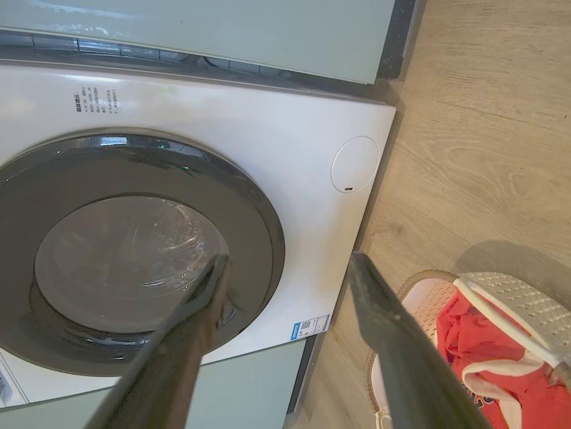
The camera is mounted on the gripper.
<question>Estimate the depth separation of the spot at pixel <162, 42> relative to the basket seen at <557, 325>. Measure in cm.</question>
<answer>Approx. 7.0 cm</answer>
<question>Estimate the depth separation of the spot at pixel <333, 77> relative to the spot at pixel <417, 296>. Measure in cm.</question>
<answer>Approx. 8.2 cm</answer>
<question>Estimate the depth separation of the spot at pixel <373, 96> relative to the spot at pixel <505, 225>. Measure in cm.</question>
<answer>Approx. 16.6 cm</answer>
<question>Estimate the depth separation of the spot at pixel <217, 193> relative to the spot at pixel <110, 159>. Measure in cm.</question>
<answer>Approx. 7.9 cm</answer>
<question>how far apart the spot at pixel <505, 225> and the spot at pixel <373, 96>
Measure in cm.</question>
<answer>Approx. 33.3 cm</answer>
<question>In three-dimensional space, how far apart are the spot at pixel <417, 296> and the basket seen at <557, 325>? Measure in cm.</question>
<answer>Approx. 15.4 cm</answer>
